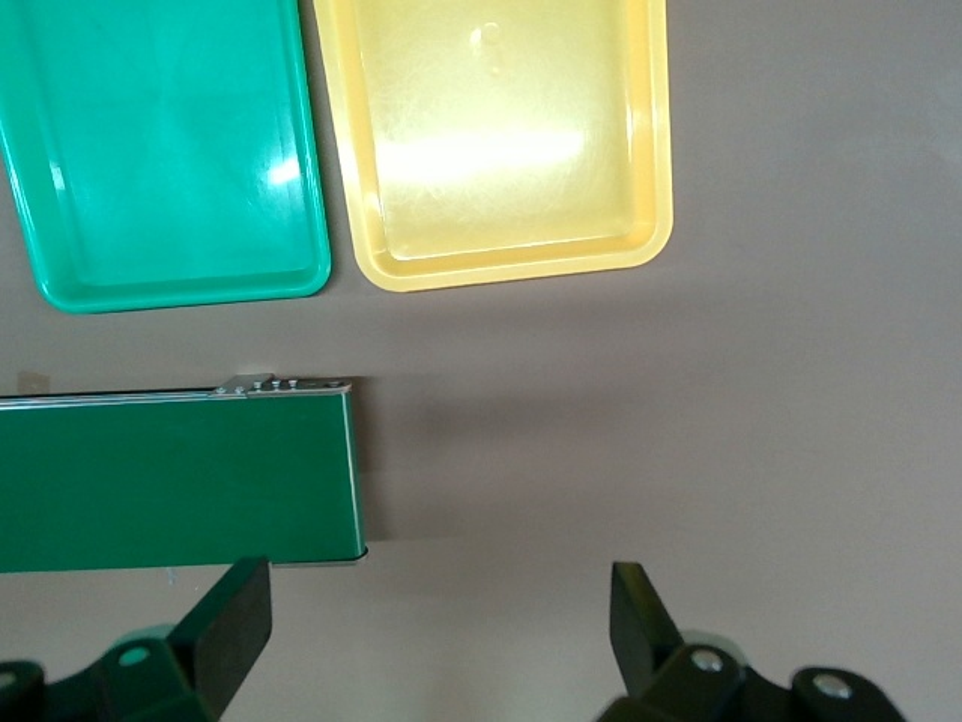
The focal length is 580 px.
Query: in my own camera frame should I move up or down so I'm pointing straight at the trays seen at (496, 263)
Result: Up
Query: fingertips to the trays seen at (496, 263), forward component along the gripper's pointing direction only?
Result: 34.1 cm
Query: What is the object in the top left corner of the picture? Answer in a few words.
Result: A green plastic tray
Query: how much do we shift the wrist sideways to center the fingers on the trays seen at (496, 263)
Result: 2.4 cm right
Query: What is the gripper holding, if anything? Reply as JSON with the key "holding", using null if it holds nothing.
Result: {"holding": null}
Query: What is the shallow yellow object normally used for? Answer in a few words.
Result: Holding or carrying items
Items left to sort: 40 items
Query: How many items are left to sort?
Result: There are 40 items left to sort.
